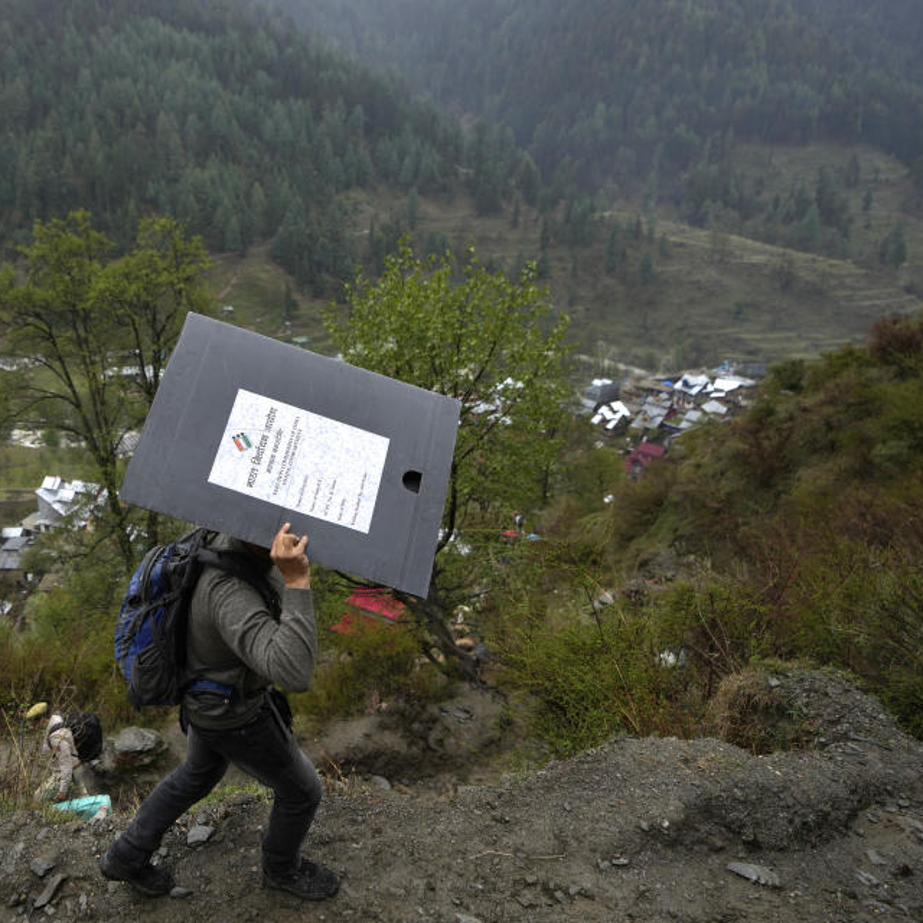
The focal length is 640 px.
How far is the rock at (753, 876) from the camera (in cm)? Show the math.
Edges: (726, 866), (780, 881)
Physical size ≈ 24.4 cm
Size in pixels = √((780 − 726)² + (881 − 866)²) = 56 px
Distance = focal length × physical size / size in pixels = 640 × 24.4 / 56 = 278.9 cm
